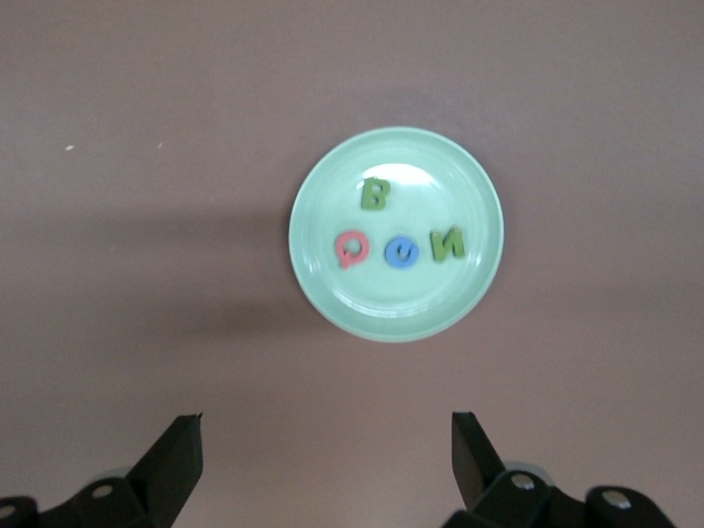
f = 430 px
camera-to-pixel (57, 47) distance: 14.4in.
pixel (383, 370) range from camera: 17.5in.
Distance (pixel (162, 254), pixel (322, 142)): 7.4in.
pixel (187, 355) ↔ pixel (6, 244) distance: 7.8in.
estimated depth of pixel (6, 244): 15.8in.
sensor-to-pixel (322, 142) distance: 15.5in.
